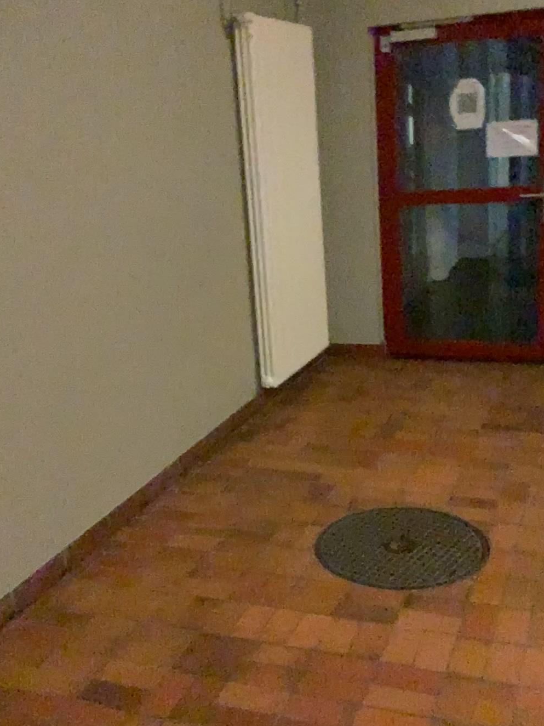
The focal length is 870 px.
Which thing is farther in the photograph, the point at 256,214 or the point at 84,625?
the point at 256,214

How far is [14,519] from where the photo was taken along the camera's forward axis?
10.1 ft

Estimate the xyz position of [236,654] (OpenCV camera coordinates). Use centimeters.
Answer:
(-11, 90, 273)

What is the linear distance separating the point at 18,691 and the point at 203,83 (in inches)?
116

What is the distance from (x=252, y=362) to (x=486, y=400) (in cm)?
131

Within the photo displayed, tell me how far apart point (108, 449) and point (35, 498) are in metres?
0.52

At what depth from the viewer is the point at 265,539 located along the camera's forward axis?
3468mm

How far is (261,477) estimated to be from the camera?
4.06 meters

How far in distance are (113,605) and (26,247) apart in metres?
1.28

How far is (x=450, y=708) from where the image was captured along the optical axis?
2.41 meters

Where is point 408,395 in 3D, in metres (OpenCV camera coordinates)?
(0.78, 0.19, 4.96)

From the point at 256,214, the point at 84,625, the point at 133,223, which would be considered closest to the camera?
the point at 84,625

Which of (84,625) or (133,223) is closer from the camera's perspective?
(84,625)

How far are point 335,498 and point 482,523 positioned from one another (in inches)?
25.7

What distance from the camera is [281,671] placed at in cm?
264

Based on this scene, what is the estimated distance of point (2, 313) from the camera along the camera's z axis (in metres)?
2.97

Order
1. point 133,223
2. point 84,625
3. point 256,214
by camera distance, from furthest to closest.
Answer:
1. point 256,214
2. point 133,223
3. point 84,625

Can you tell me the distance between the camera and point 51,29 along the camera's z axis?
314 cm

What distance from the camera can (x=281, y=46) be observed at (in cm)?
488

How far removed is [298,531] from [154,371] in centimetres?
101

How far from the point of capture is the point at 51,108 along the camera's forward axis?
3.17 metres

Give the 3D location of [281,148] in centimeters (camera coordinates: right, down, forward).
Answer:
(5, -120, 489)
